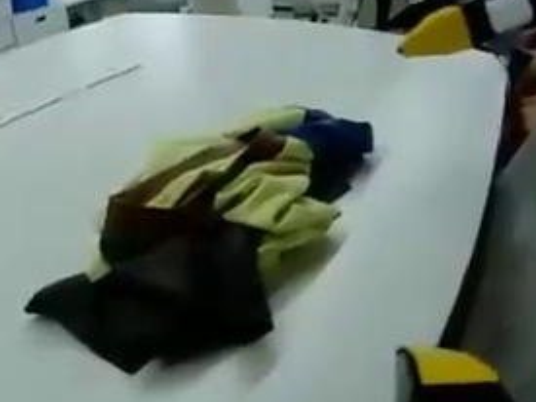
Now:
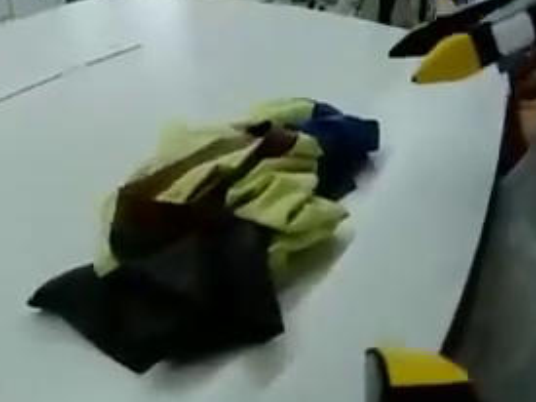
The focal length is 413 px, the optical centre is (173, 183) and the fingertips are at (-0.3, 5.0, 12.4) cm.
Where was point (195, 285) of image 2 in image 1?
[183, 287]
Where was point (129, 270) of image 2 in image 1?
[119, 274]
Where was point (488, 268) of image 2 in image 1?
[490, 261]
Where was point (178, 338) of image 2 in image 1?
[167, 338]
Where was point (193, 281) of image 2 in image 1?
[182, 283]
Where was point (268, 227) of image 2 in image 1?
[255, 228]
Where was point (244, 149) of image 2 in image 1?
[233, 154]
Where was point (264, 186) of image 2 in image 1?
[251, 188]
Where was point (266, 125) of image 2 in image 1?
[255, 132]
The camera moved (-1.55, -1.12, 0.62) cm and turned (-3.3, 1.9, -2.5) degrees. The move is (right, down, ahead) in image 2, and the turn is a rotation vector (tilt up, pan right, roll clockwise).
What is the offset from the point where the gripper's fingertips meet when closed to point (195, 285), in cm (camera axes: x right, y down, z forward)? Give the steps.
Match in image 1: (183, 287)
Lens distortion: small
Corrected for the turn = (183, 287) rotated by (3.3, -1.9, 2.5) degrees = (165, 262)
Parallax in x = 165 - 195 = -30 px
Pixels from centre = 165 - 173 = -8 px
Depth = (focal length * move right - pixels from centre * move ahead) / parallax = (413 * (-1.55) - (-8) * 0.62) / (-30) = (-640.15 - (-4.96)) / (-30) = -635.19 / (-30) = 21.2 cm
Right of the camera ≈ 1.1 cm
Down from the camera ≈ 5.4 cm
Offset = (right, down, depth) - fingertips = (1.1, 5.4, 21.2) - (-0.3, 5.0, 12.4) = (1.4, 0.4, 8.8) cm
Would the fingertips close on that exact spot? no
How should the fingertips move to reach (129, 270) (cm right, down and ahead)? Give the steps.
Match in image 1: (119, 274)
Lens distortion: small
Corrected for the turn = (119, 274) rotated by (3.3, -1.9, 2.5) degrees = (102, 247)
Parallax in x = 102 - 129 = -27 px
Pixels from centre = 102 - 173 = -71 px
Depth = (focal length * move right - pixels from centre * move ahead) / parallax = (413 * (-1.55) - (-71) * 0.62) / (-27) = (-640.15 - (-44.02)) / (-27) = -596.13 / (-27) = 22.1 cm
Right of the camera = (x - centre x) * depth / focal length = (129 - 173) * 22.1 / 413 = -2.4 cm
Down from the camera = (y - centre y) * depth / focal length = (270 - 183) * 22.1 / 413 = 4.7 cm
Offset = (right, down, depth) - fingertips = (-2.4, 4.7, 22.1) - (-0.3, 5.0, 12.4) = (-2.1, -0.3, 9.7) cm
Would the fingertips close on that exact spot? no
